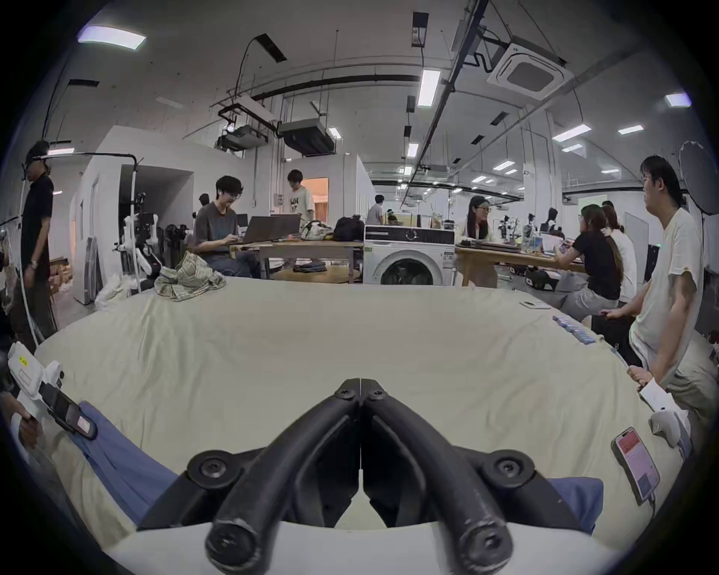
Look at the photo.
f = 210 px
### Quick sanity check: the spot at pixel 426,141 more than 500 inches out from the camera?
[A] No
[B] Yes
A

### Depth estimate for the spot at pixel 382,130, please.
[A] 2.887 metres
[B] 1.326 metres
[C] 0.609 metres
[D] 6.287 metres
D

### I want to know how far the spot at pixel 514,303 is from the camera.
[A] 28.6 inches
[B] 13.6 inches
A

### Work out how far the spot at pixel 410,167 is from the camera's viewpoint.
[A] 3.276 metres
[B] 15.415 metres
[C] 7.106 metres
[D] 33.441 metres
C

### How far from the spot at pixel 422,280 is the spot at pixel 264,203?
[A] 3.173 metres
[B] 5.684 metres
B

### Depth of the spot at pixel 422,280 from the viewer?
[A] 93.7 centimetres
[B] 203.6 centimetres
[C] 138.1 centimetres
C

